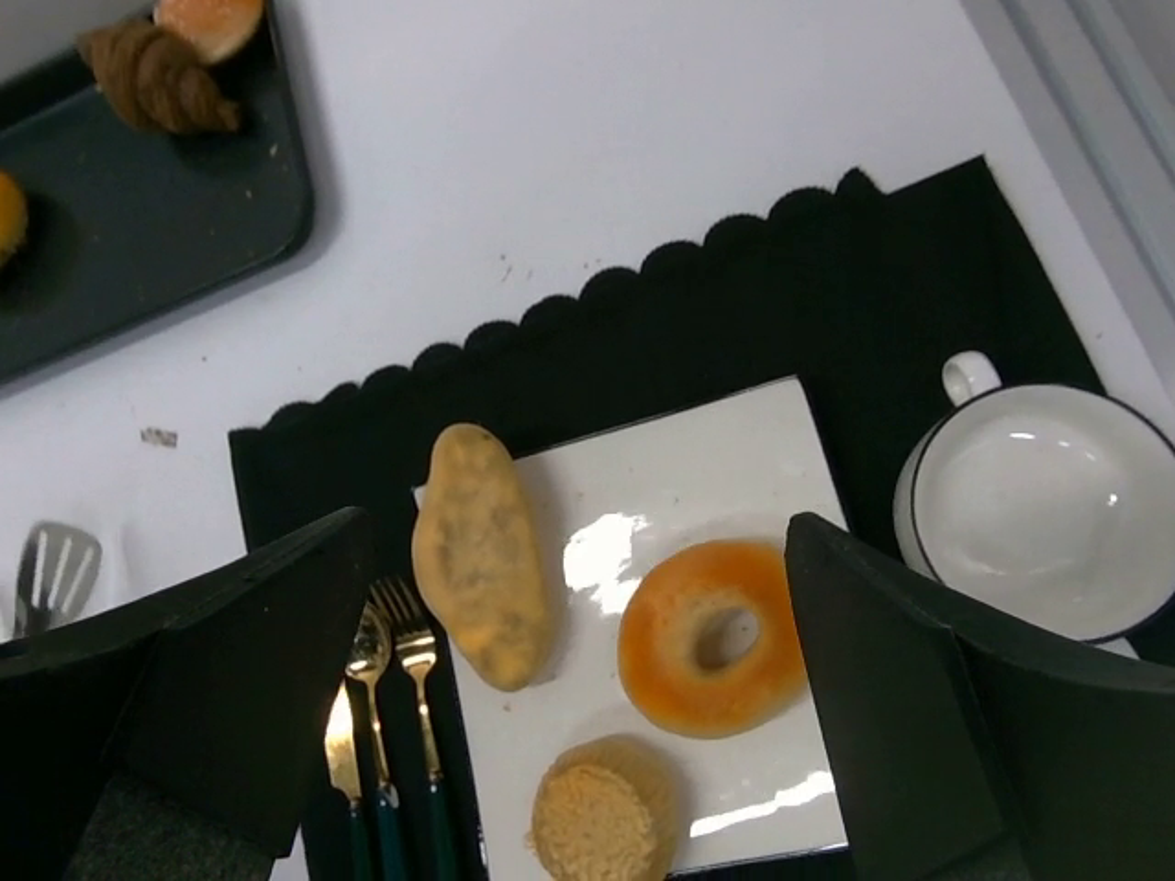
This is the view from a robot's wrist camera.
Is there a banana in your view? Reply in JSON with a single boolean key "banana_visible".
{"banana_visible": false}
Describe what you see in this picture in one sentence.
A table setting seen from above, with a bagel and other bread-like items on a square white plate, gold cutlery with dark green handles and a white cup on a black placemat, and a dark tray holding more baked goods at the upper left.
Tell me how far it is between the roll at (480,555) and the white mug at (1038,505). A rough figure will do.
Around 26 centimeters
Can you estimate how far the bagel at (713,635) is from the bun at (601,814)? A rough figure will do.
Around 9 centimeters
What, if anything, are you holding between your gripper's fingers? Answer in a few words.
Nothing; the gripper is open.
